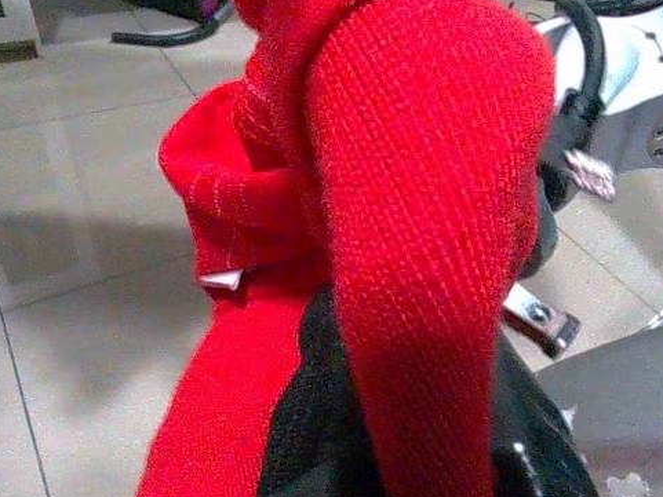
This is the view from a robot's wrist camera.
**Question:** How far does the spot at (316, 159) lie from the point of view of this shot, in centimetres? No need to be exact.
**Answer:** 7 centimetres

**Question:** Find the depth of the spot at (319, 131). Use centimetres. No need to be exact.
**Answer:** 6 centimetres

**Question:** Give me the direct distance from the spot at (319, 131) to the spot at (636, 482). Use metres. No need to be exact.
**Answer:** 0.29 metres

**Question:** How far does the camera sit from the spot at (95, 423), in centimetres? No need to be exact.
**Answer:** 82 centimetres

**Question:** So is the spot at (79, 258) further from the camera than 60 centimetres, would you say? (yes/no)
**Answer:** Yes

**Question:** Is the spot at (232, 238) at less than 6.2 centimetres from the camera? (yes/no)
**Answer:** No

